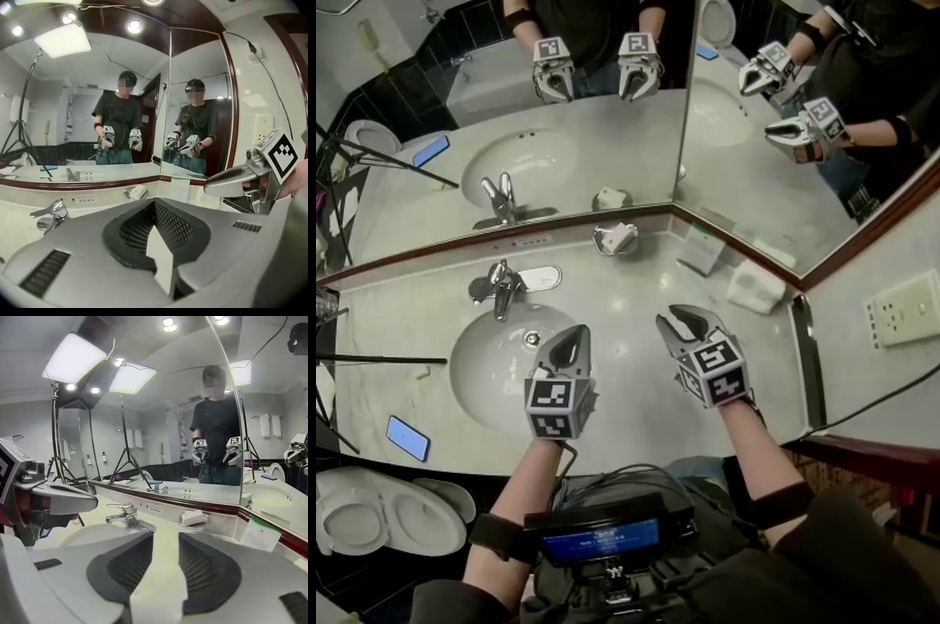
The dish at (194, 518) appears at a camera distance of 0.31 m.
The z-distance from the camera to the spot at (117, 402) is 1.82 m.
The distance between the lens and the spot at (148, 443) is 2.33 m.
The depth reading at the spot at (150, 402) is 2.07 m.
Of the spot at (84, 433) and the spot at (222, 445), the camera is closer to the spot at (222, 445).
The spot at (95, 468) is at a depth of 1.63 m.
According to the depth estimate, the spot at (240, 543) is 0.20 m from the camera.
